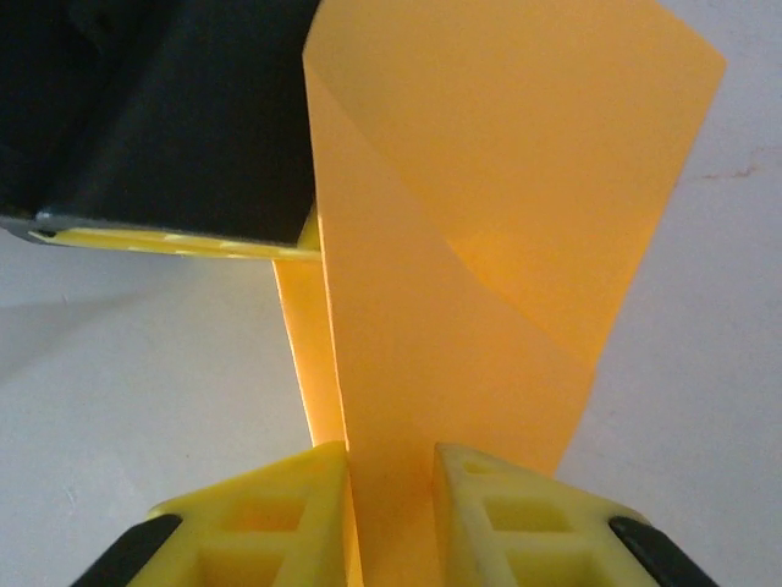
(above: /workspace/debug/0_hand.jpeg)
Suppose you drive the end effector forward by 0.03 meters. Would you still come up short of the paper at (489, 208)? Yes
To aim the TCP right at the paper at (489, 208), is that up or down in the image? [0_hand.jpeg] up
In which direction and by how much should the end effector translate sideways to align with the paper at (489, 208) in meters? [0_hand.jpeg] 0.024 right
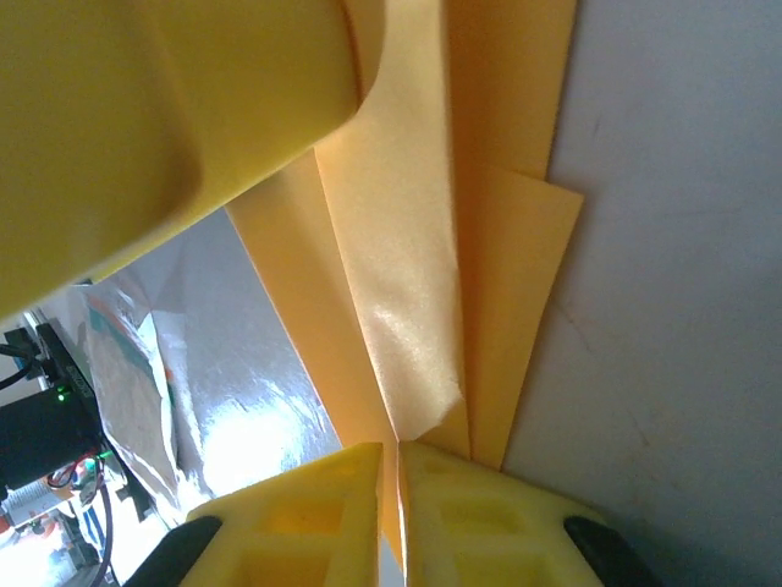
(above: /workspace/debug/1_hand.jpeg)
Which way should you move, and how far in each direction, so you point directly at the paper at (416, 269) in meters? 0.003 right, 0.044 up
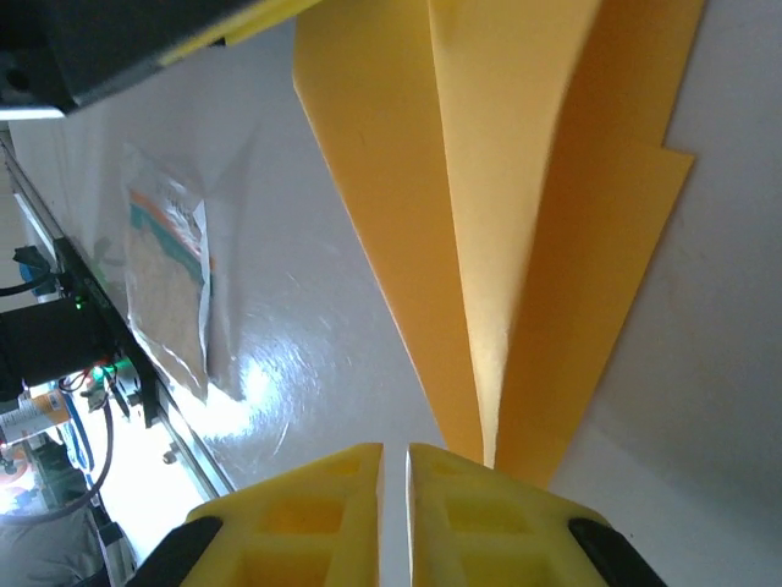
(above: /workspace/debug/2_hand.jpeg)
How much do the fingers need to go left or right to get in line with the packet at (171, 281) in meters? 0.113 left
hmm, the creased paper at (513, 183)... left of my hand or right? right
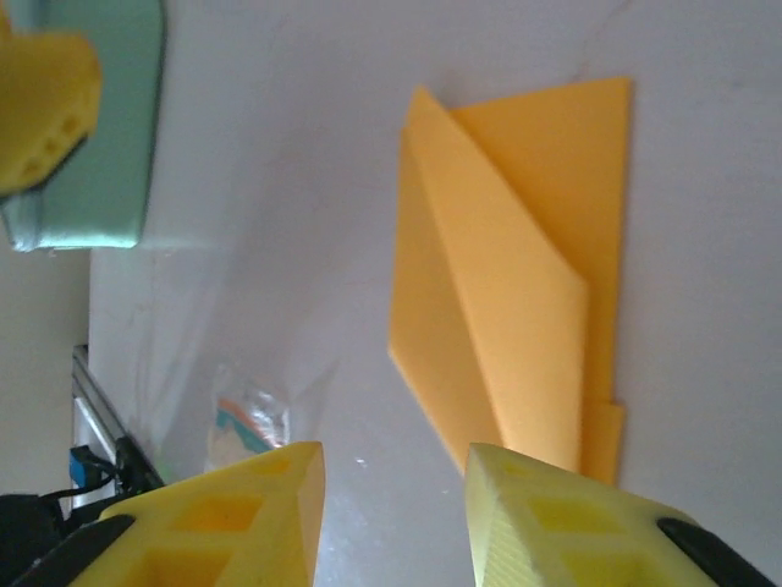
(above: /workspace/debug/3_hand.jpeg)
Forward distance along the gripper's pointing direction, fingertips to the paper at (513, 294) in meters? 0.081
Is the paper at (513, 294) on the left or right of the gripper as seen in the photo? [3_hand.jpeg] right
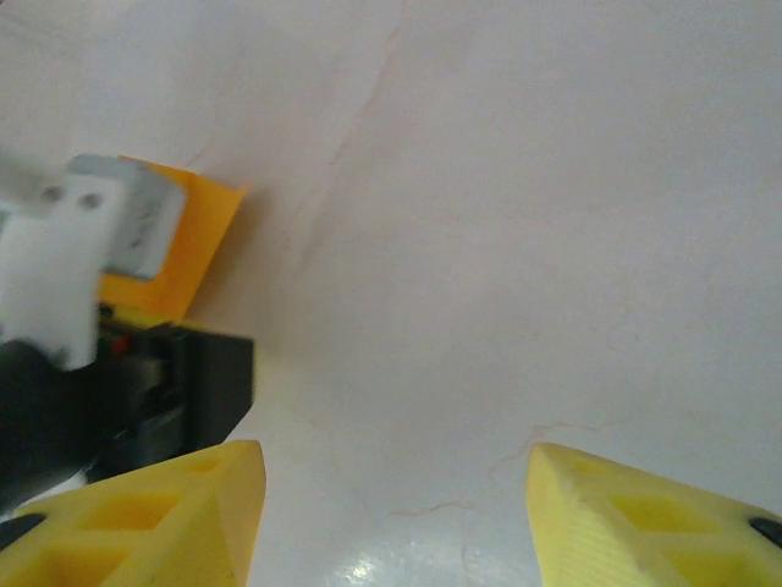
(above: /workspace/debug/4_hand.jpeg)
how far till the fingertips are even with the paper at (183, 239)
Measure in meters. 0.206
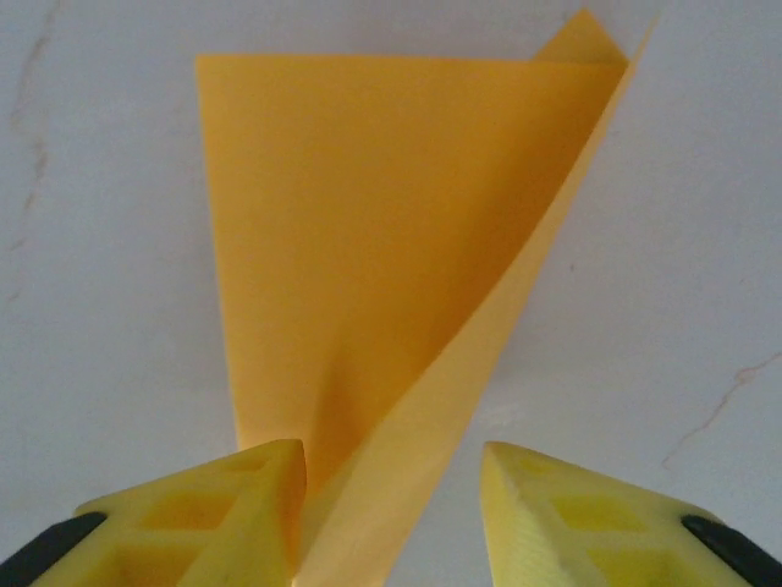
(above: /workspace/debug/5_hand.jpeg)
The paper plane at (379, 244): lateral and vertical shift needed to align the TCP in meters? 0.004 left, 0.036 up
